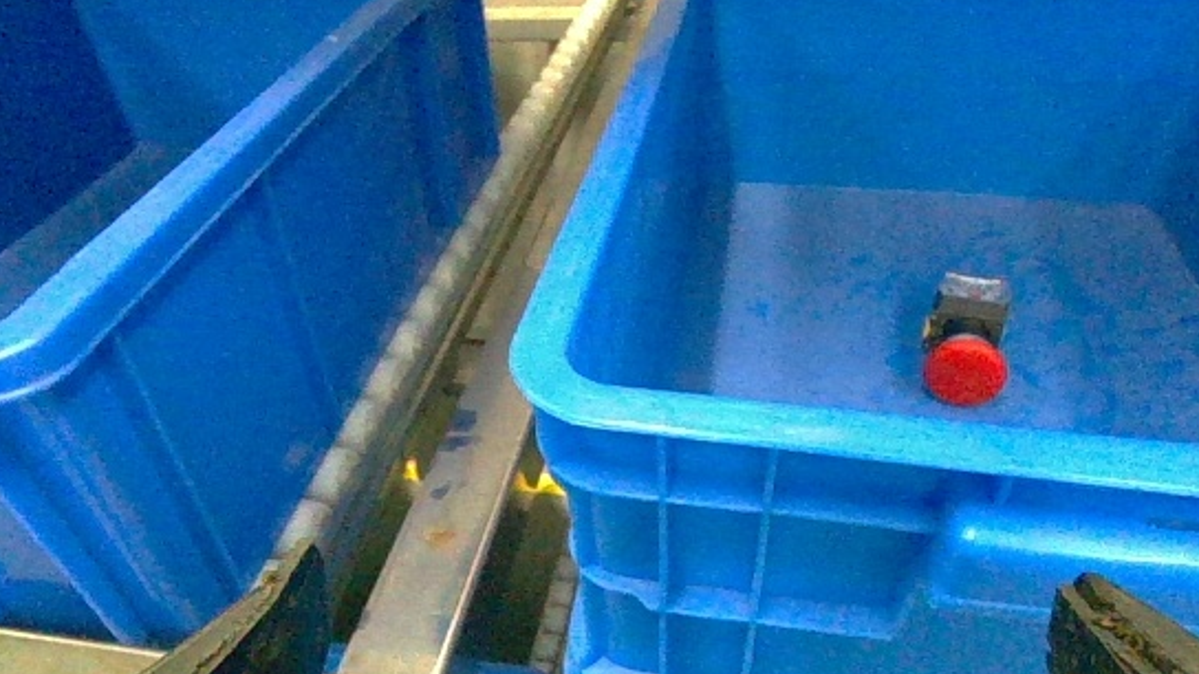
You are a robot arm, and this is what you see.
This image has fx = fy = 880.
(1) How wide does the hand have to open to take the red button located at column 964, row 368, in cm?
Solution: 4.0 cm
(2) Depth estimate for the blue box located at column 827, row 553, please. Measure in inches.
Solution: 8.8 in
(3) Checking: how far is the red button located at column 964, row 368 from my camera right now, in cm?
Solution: 44.4 cm
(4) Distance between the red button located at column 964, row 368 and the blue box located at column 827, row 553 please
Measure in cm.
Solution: 25.7 cm
